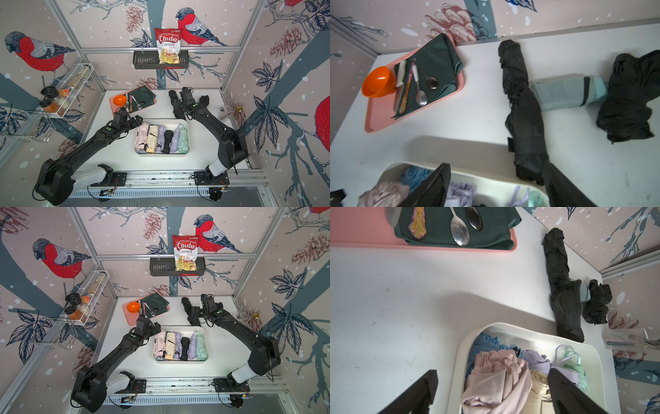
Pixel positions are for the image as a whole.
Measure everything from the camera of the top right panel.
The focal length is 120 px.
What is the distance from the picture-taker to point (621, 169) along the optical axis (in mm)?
228

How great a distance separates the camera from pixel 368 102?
0.43 m

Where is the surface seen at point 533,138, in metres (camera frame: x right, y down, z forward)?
(0.076, 0.067, 0.233)

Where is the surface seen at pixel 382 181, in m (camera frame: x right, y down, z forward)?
(-0.245, 0.159, 0.250)

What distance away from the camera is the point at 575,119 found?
276 mm

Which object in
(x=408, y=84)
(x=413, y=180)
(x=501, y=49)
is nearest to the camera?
(x=413, y=180)

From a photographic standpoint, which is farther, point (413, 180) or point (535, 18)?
point (535, 18)

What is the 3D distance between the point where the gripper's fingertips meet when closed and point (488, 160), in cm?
20.9

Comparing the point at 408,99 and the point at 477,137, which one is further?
the point at 408,99

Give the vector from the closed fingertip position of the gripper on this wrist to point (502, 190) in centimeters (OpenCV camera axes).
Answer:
(1.6, 13.0, 16.1)

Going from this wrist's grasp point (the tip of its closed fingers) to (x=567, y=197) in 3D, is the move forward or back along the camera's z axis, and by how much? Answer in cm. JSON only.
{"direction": "back", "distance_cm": 3.3}

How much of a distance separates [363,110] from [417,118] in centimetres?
26.6

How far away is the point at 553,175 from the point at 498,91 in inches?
11.00

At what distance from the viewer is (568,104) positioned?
0.27m

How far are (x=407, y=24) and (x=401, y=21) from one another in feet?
0.06

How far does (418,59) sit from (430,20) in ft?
0.47

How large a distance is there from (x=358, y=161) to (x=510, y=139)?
0.49 metres

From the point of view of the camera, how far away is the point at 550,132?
27.8cm

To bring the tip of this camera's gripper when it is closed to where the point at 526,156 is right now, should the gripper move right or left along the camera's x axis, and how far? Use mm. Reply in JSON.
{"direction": "right", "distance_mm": 61}

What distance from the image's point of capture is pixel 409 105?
39.3 cm

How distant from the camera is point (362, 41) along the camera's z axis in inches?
20.96

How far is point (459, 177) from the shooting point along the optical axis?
0.28 meters

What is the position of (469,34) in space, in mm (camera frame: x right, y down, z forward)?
(-101, -251, 457)

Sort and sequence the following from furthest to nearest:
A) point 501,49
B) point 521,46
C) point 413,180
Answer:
point 521,46 → point 501,49 → point 413,180

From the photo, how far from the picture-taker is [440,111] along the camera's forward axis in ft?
1.20

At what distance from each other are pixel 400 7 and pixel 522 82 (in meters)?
0.49

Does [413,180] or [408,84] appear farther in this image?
[408,84]
